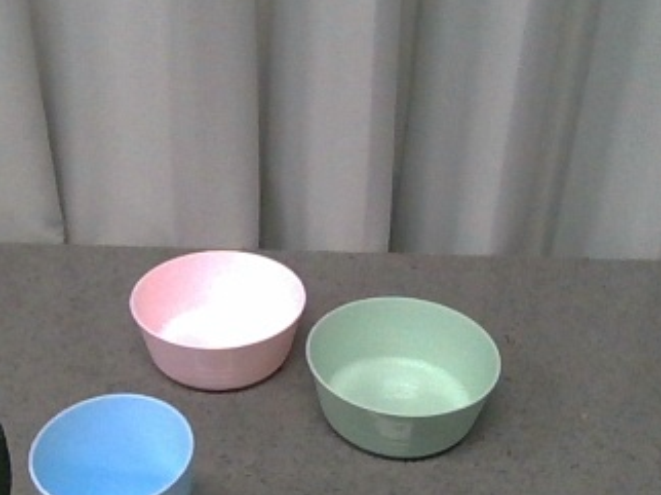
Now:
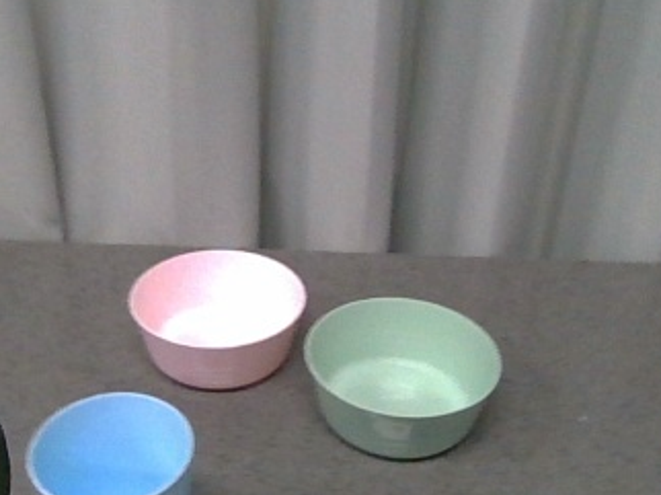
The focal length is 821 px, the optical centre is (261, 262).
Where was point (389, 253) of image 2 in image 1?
[389, 252]
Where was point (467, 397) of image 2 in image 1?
[467, 396]
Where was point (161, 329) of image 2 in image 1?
[162, 330]
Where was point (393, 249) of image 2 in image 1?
[393, 248]
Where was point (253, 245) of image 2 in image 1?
[254, 246]
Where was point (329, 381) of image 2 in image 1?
[330, 380]
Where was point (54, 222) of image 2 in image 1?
[55, 225]
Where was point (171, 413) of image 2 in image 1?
[172, 414]
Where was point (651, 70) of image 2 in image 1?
[650, 68]
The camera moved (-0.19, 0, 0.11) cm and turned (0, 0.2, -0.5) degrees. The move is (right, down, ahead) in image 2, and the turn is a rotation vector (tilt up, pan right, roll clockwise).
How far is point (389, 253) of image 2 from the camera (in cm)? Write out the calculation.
Same point in image 1: (389, 252)
Lens distortion: small
Without the rotation = (389, 252) rotated by (0, -0.2, 0.5) degrees = (386, 253)
Disparity in x = 386 - 389 = -3 px, too small to triangulate
Estimated depth ~ 71.8 cm
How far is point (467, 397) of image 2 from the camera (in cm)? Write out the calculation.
Same point in image 1: (467, 396)
Lens distortion: small
Without the rotation = (467, 396) rotated by (0, -0.2, 0.5) degrees = (463, 398)
Disparity in x = 463 - 467 = -4 px, too small to triangulate
Estimated depth ~ 52.2 cm
